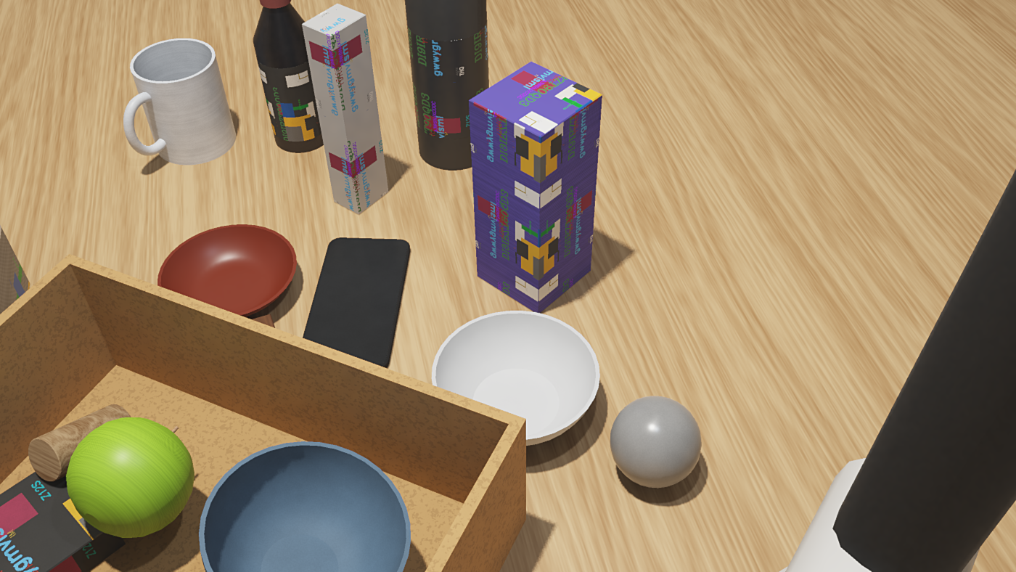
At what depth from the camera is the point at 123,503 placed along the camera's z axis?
2.037ft

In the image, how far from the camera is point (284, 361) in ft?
2.246

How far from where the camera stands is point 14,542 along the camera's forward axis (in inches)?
26.00

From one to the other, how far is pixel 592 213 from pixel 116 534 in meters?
0.447

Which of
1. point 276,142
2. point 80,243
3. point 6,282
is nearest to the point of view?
point 6,282

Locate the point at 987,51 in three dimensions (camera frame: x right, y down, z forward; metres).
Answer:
(0.567, -0.278, 1.143)

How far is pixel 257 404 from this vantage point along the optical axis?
29.40 inches

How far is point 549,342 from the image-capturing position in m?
0.793

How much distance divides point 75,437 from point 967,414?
582mm

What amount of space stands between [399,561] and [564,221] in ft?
1.051

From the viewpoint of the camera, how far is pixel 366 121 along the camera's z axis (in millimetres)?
893

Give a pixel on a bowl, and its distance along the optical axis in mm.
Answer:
(231, 268), 889 mm

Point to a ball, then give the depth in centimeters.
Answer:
(655, 441), 67.8 centimeters

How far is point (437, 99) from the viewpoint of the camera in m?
0.935

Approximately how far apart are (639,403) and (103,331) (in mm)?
431

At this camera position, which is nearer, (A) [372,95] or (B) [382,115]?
(A) [372,95]

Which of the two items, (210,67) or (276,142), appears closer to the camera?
(210,67)

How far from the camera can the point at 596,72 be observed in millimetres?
1120

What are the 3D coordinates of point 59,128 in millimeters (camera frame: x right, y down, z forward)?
(-489, -172, 1055)
